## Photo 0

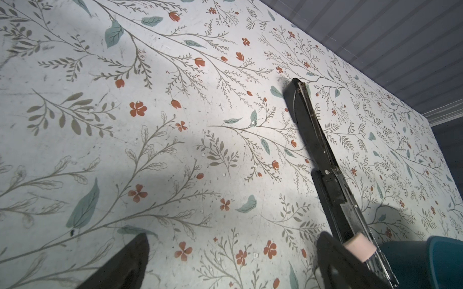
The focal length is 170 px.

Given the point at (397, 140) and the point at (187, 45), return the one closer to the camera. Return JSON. {"estimate": "point at (187, 45)"}
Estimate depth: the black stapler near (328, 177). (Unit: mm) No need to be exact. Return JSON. {"estimate_mm": 236}
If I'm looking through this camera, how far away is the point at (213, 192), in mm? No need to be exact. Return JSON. {"estimate_mm": 180}
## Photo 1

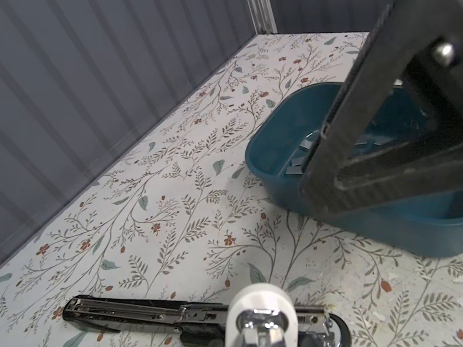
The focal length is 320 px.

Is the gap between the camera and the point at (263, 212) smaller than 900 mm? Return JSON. {"estimate": true}
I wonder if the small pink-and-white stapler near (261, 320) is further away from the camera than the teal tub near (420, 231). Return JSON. {"estimate": false}
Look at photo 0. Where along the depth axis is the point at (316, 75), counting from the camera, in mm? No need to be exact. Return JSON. {"estimate_mm": 358}
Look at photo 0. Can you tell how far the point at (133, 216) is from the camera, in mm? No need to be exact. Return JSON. {"estimate_mm": 144}
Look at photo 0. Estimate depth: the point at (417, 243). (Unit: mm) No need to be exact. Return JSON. {"estimate_mm": 222}
